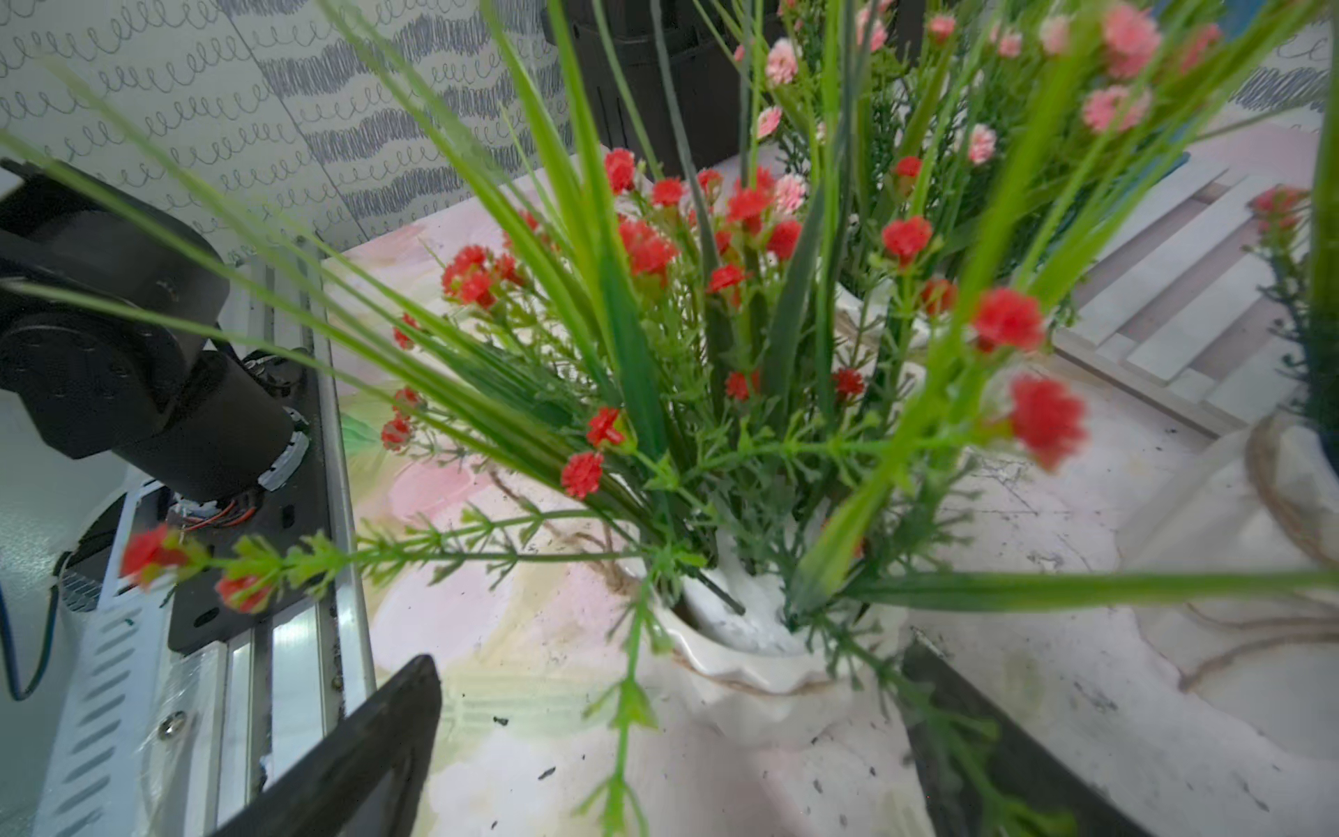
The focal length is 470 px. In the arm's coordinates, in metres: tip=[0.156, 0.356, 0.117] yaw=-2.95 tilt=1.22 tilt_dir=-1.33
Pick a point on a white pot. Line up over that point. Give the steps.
White pot: pixel (753, 652)
Where the gripper would land: (698, 768)
Gap right in the image ≈ 0.019 m
Gap up in the image ≈ 0.013 m
Image right, in the arm's axes = (cos(yaw), sin(yaw)) = (cos(-2.95), sin(-2.95)) = (-0.982, -0.190)
Image up, in the arm's axes = (-sin(yaw), cos(yaw)) = (0.190, -0.982)
Move = gap right · image right + gap up · image up = 0.019 · (-0.982, -0.190) + 0.013 · (0.190, -0.982) = (-0.016, -0.016) m
New position = tip + move = (0.156, 0.356) + (-0.016, -0.016) = (0.140, 0.340) m
Length of the move = √((-0.016)² + (-0.016)²) = 0.023 m
Lined up before the move (within 0.02 m)? 0.023 ≥ 0.02, so no
